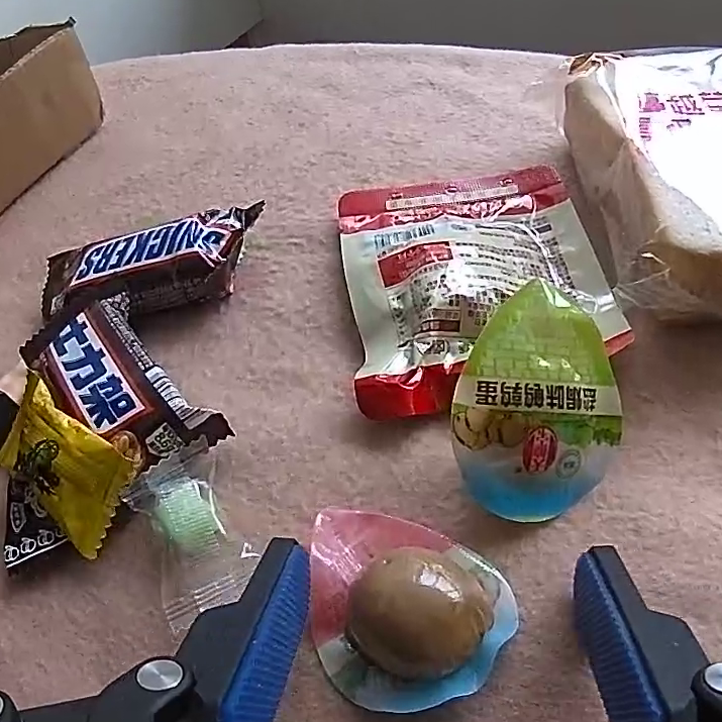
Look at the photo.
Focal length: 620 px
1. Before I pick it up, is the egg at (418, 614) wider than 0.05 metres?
No
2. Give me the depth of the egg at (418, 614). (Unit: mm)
112 millimetres
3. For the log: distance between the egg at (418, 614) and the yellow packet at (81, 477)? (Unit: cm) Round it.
9 centimetres
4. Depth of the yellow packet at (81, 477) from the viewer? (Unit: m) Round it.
0.13 metres
